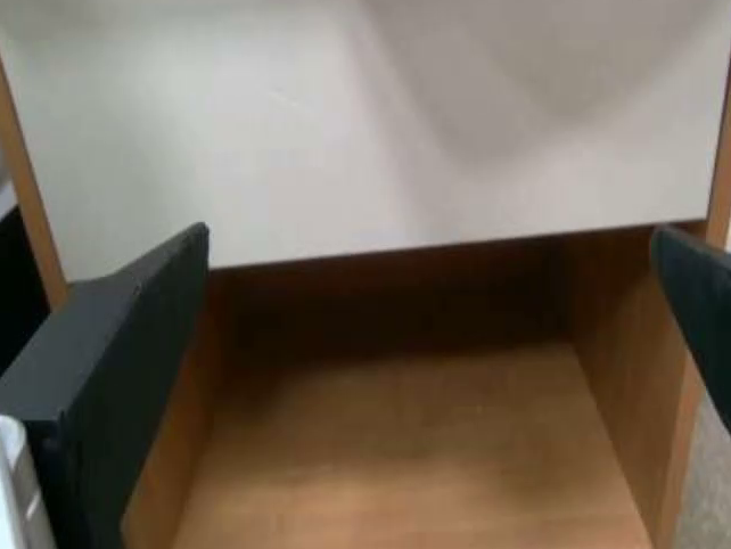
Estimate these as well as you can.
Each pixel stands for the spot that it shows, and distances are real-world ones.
Straight-line distance, point <615, 279> to point <281, 193>: 0.294 m.
Point <578, 515> and point <527, 75> differ in depth, and the closer of them is point <527, 75>.
Comparing point <489, 522> with point <44, 157>, the nearer to the camera is point <44, 157>.
